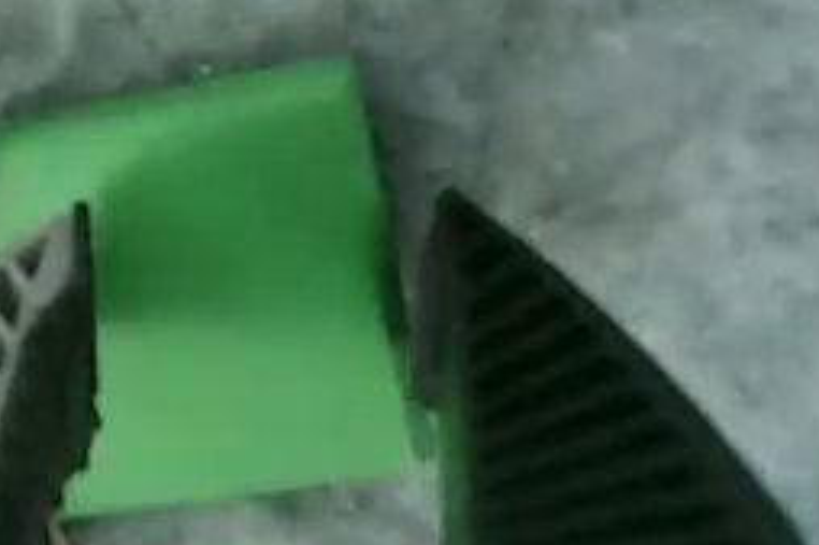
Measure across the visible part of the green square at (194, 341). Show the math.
Actual span: about 3.6 cm
Opposite edges: (154, 92), (220, 502)
Span in the image = sqrt((220 - 154)^2 + (502 - 92)^2) = 415 px
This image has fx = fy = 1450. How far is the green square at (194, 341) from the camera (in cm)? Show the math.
Distance = focal length * actual span / span in the image = 1450 * 3.6 / 415 = 12.6 cm
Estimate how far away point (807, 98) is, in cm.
12.2
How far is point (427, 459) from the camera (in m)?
0.125
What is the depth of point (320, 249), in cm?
11.9
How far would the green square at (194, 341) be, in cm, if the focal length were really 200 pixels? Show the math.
Distance = focal length * actual span / span in the image = 200 * 3.6 / 415 = 1.7 cm
